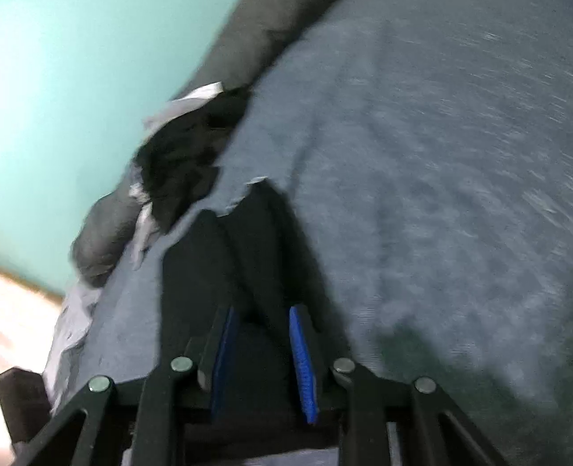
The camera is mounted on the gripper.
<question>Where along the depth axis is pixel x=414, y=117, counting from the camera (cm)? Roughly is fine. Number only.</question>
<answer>22</answer>
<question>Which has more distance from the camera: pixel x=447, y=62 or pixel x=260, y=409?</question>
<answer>pixel x=447, y=62</answer>
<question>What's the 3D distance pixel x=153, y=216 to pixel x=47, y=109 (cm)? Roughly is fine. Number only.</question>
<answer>96</answer>
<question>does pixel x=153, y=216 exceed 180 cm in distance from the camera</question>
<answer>No.</answer>
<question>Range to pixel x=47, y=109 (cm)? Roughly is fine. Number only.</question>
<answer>84</answer>
